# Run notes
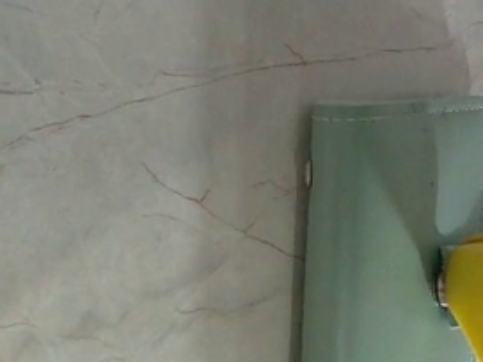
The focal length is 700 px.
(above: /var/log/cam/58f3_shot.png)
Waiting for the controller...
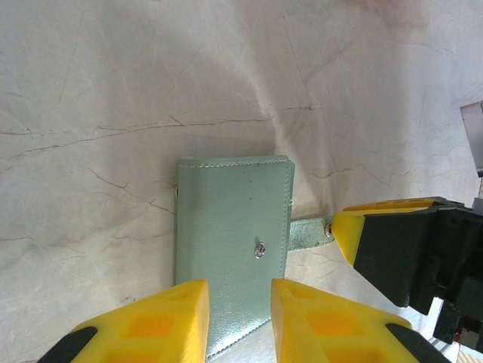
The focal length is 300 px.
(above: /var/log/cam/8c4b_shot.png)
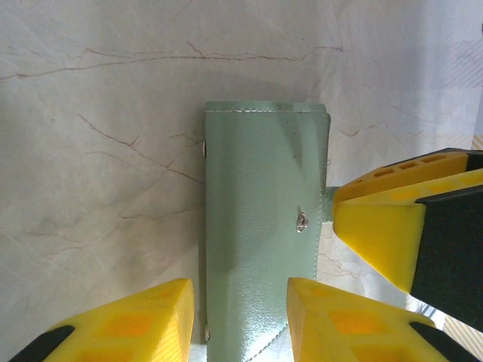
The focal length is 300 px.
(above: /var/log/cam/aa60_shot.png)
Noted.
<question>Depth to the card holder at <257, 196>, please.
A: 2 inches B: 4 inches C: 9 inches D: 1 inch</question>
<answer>B</answer>
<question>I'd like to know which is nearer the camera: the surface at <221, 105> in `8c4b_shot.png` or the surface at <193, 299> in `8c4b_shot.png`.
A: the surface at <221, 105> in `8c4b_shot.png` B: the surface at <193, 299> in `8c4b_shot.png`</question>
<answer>B</answer>
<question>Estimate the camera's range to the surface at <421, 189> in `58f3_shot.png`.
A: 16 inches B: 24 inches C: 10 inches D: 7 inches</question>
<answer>D</answer>
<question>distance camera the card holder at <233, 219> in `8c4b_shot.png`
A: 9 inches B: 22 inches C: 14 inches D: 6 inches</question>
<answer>D</answer>
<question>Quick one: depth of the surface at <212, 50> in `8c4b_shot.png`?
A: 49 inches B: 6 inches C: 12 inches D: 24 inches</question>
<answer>B</answer>
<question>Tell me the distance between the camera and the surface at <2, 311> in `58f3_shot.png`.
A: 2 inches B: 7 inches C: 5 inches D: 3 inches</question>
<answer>C</answer>
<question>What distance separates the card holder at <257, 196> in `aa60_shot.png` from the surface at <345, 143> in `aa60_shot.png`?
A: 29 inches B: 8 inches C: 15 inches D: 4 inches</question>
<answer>D</answer>
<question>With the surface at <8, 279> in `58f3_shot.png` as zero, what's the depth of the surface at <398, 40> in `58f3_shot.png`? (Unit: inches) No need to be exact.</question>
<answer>2 inches</answer>
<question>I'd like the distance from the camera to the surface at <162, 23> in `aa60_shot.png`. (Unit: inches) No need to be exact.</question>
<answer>4 inches</answer>
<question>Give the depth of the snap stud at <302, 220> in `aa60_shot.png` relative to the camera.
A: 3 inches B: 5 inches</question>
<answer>B</answer>
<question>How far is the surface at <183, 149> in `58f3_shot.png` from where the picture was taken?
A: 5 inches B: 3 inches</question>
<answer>A</answer>
